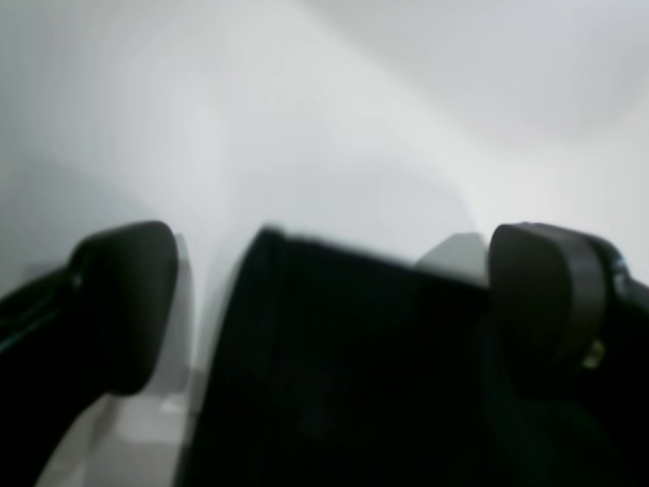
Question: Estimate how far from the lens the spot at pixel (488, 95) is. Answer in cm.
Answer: 12.2

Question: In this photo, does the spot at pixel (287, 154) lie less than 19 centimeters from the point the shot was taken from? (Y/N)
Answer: Y

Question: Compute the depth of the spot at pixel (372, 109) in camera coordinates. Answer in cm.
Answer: 12.2

